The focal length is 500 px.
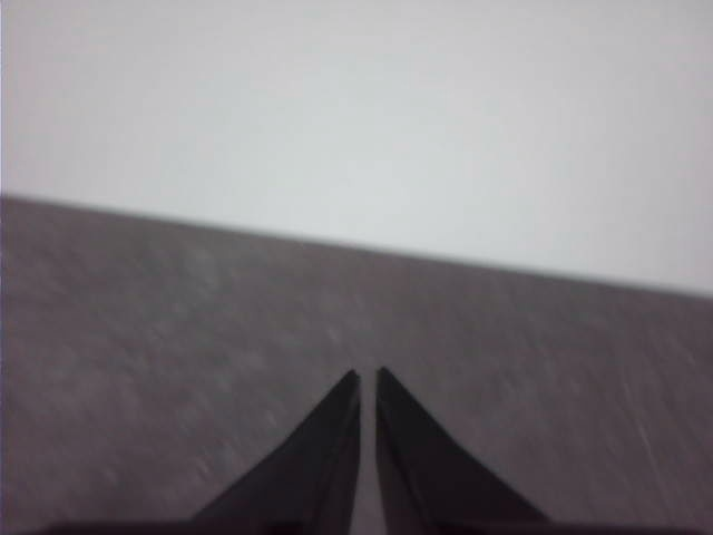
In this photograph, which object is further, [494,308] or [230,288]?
[494,308]

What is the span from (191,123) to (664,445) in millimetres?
673

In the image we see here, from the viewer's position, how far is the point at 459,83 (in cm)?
66.0

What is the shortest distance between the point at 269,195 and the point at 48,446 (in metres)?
0.48

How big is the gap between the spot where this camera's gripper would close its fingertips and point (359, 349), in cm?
36.6

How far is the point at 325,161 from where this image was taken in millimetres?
718

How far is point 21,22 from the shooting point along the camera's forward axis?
0.68m

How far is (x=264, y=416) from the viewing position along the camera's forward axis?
0.38 meters

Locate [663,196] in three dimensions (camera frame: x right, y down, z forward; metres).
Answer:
(0.411, -0.096, 0.696)

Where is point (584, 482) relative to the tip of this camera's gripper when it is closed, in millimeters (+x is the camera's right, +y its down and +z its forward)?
(155, 125, 237)

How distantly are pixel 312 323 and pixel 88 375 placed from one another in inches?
8.12

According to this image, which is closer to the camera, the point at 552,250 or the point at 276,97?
the point at 276,97

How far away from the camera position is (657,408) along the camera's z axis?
46.2 centimetres

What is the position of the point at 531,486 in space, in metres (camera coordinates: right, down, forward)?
(0.115, 0.153, 0.350)

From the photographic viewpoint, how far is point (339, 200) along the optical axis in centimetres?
73.9

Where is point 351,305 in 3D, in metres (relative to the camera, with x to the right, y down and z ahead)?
(-0.016, 0.046, 0.573)

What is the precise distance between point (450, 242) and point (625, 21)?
35.2cm

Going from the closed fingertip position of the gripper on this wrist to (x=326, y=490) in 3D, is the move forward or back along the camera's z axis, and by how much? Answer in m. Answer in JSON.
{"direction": "back", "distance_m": 0.046}

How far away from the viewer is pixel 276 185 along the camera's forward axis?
2.417ft

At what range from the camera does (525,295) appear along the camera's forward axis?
672 millimetres

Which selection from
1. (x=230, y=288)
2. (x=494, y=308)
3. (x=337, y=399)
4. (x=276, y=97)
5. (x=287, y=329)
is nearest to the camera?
(x=337, y=399)

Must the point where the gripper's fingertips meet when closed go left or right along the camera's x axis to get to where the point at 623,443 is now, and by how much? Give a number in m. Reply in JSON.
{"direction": "right", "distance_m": 0.208}

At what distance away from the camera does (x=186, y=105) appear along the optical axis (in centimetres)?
70.3

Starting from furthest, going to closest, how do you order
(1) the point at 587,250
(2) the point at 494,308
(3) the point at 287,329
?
(1) the point at 587,250, (2) the point at 494,308, (3) the point at 287,329

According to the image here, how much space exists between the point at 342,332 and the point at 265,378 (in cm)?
11.1

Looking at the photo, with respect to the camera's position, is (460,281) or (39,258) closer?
(39,258)

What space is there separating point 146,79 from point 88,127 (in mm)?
118
